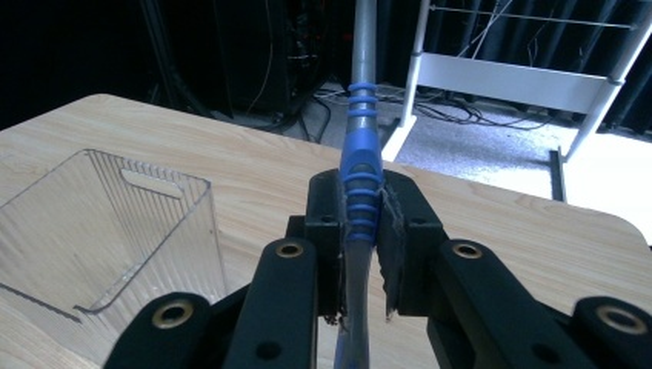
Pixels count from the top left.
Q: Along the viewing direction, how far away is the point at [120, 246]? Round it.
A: ~28 cm
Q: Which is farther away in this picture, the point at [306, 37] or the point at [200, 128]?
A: The point at [306, 37]
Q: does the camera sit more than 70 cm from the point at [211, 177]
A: Nope
